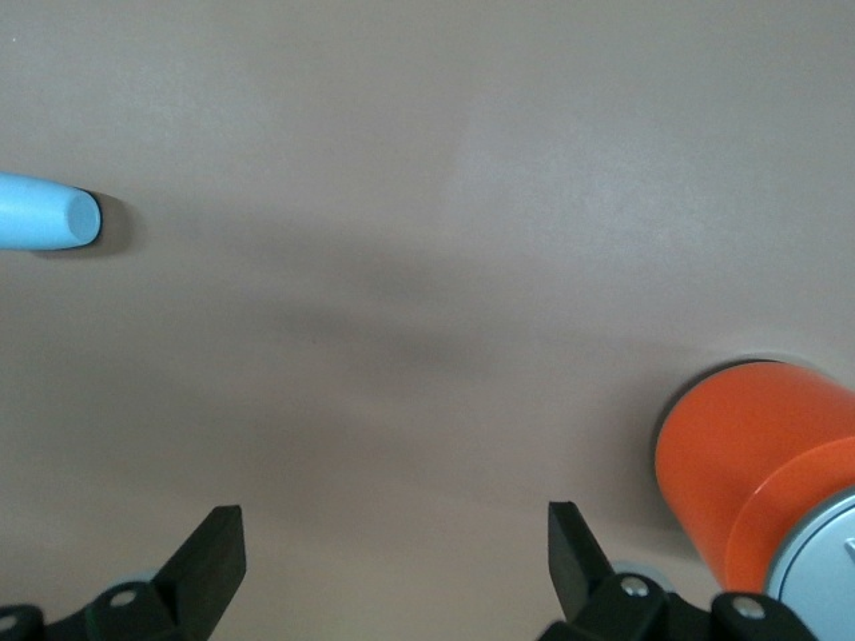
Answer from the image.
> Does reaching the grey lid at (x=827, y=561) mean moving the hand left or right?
Right.
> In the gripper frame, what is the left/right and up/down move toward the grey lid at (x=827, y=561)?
23.4 cm to the right and 8.8 cm down.
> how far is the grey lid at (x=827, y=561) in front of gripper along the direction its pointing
11.2 cm.
